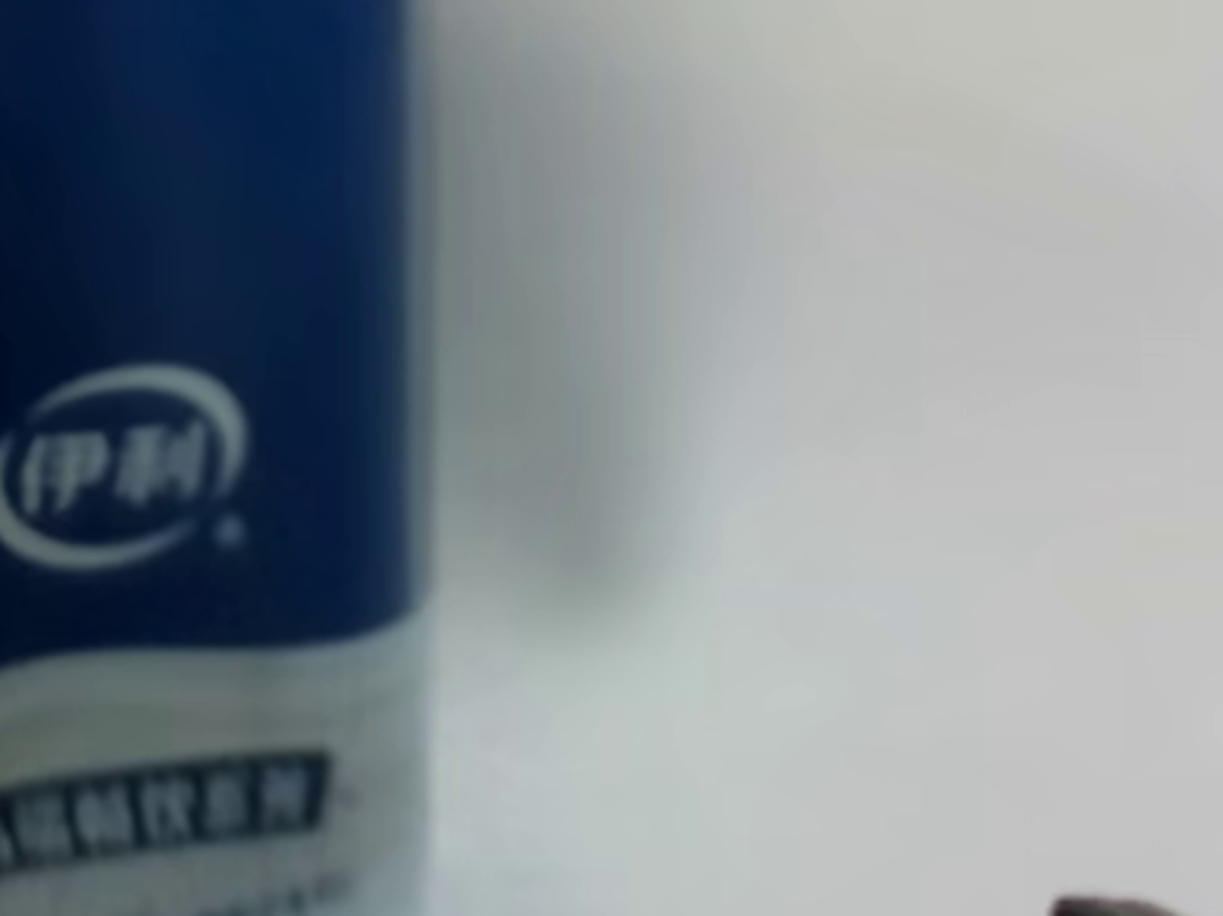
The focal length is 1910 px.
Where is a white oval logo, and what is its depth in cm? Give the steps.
Pixel: (123, 464)
Edges: (87, 380), (146, 558)
Size in the image = sqrt((146 - 87)^2 + (558 - 380)^2) = 188 px
True size ≈ 1.0 cm
Depth = focal length * true size / size in the image = 1910 * 1.0 / 188 = 10.2 cm
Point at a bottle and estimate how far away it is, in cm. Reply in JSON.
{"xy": [32, 135], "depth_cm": 9.8}
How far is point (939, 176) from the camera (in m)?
0.154
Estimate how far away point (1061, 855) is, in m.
0.178
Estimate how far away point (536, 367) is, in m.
0.154
